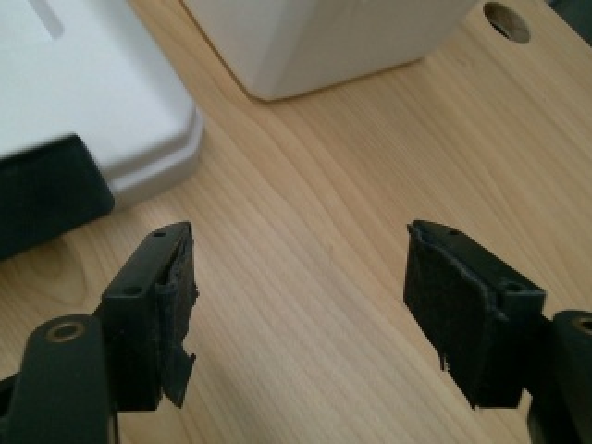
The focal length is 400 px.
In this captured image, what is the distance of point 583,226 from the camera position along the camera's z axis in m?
0.275

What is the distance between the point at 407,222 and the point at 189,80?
0.451 ft

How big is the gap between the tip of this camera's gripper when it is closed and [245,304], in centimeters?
6.7

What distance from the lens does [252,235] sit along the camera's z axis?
0.599 ft

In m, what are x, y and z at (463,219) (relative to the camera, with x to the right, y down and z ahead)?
(0.094, -0.002, 0.236)

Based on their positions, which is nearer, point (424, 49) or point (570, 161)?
point (424, 49)

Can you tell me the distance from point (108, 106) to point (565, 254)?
0.873 feet

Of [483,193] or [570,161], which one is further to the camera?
[570,161]

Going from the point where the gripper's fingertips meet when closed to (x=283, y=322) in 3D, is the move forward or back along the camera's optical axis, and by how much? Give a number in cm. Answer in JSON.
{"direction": "forward", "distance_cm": 5.9}

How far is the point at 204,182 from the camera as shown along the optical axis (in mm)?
185

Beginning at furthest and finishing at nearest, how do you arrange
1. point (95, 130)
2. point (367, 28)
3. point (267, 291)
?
point (367, 28), point (267, 291), point (95, 130)

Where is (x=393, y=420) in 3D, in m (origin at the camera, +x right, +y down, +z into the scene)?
(0.041, 0.084, 0.172)

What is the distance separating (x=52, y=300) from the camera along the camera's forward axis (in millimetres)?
142

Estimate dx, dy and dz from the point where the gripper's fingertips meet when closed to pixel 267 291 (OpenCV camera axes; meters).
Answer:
(-0.013, 0.024, 0.062)

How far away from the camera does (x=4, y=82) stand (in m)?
0.136

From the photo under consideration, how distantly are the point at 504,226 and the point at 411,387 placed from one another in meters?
0.119

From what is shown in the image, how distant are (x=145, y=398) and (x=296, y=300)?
0.366 feet

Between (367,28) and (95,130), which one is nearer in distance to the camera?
(95,130)

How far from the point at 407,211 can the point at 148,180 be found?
136 mm

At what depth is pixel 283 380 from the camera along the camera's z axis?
0.162 m

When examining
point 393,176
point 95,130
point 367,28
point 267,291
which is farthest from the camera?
point 393,176

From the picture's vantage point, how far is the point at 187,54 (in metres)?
0.212

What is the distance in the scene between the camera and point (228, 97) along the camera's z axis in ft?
0.690

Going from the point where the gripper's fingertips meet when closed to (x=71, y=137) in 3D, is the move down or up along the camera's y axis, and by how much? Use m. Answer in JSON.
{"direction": "up", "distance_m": 0.036}

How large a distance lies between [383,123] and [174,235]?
0.185 metres

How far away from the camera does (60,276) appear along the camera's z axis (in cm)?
14.6

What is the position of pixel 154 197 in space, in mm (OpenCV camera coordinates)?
(-62, -11, 173)
